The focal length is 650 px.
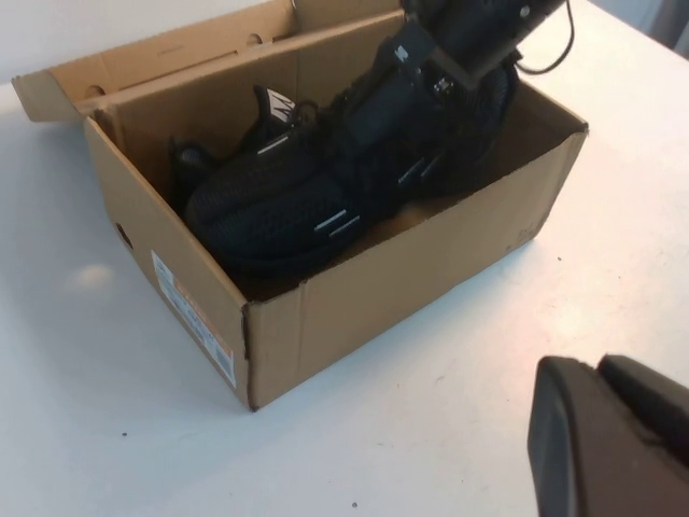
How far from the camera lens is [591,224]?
24.48 inches

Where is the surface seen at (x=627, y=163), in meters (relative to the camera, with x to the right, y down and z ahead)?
(0.298, -0.115, 0.687)

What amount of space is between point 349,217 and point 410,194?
0.057m

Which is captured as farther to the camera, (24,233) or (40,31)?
(40,31)

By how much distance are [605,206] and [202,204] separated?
0.403 meters

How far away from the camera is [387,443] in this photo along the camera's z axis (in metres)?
0.458

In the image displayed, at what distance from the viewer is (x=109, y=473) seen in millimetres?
428

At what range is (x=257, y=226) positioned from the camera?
0.440 m

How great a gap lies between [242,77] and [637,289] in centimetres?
38.2

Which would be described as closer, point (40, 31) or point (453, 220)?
point (453, 220)

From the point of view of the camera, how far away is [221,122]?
21.39 inches

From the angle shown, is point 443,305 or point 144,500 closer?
point 144,500

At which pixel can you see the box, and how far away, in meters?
(409,270), 0.465 meters

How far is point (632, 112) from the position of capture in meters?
0.748

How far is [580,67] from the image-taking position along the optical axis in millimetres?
801

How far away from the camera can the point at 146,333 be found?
1.638 feet

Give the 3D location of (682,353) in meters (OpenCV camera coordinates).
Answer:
(0.276, 0.065, 0.533)

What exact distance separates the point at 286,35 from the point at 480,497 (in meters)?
0.549
